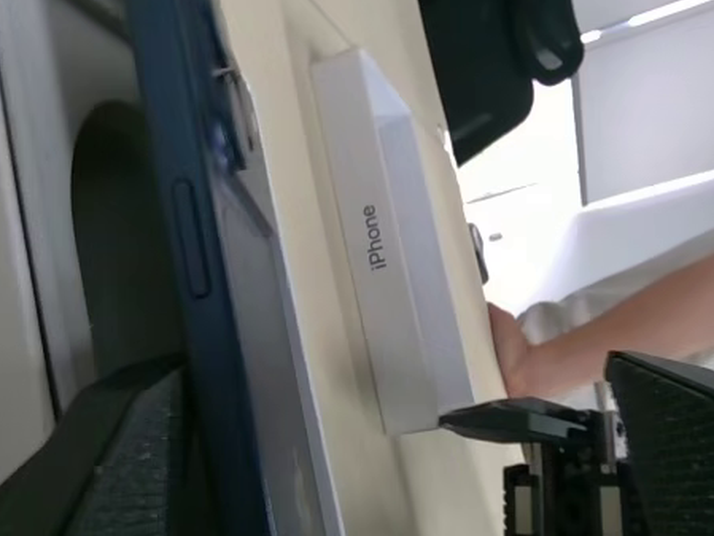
Prompt: How much more remote from the camera is point (652, 310) than point (29, 285) (m)?
Response: 0.690

Prompt: quick check: point (471, 435) or point (166, 99) closer to cam?
Response: point (166, 99)

Prompt: For this image, determine the depth of point (364, 520). [m]
Response: 0.262

Prompt: Checking: how far is point (162, 530) from my camera right now (m)?
Response: 0.078

Prompt: Estimate how far from the lens point (169, 525) is. [m]
Response: 0.081

Prompt: What is the true 3D distance from point (652, 310) to point (29, 285) (m)?
Response: 0.807

